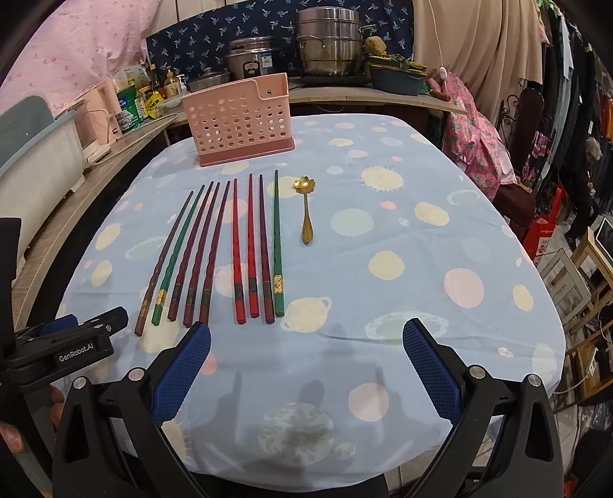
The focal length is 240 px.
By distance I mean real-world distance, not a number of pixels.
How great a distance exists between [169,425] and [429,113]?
3.778 feet

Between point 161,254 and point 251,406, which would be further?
point 161,254

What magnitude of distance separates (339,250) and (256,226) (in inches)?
4.01

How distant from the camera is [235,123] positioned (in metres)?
0.350

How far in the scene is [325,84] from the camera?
0.763 metres

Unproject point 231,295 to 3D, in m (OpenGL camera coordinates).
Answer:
(-0.072, -0.035, -0.213)

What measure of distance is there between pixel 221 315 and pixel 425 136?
41.26 inches

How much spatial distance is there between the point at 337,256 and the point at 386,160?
0.226 meters

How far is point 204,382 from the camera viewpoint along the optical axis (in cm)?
15.8

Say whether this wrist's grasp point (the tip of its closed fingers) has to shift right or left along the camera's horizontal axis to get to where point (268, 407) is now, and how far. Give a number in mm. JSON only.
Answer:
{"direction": "left", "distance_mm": 30}

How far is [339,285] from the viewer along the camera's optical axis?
21.2 cm

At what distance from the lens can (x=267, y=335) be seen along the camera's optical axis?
0.185 m

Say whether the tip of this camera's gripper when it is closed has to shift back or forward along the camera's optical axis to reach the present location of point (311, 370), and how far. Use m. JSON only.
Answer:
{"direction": "forward", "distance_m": 0.034}

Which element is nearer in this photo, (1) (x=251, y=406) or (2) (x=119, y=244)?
(1) (x=251, y=406)

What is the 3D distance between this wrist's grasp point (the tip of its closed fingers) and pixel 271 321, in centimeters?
7.1

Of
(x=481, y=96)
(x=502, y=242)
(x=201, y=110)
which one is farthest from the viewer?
(x=481, y=96)

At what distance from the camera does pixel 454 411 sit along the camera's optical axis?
56 millimetres

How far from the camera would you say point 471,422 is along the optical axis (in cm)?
4.1

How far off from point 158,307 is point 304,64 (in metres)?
1.006

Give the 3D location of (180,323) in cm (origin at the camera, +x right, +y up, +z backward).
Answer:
(-12.1, -6.2, -19.5)

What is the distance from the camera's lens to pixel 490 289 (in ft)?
0.619

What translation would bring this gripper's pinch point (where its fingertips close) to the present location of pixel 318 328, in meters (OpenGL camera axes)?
(0.007, -0.021, -0.057)

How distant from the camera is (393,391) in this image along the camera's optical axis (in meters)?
0.145

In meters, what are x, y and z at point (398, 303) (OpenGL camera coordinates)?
(0.079, -0.040, -0.194)

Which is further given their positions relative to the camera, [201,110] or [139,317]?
[201,110]

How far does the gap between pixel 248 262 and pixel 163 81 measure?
122.5cm

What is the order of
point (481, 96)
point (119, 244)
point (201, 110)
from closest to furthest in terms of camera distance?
1. point (119, 244)
2. point (201, 110)
3. point (481, 96)
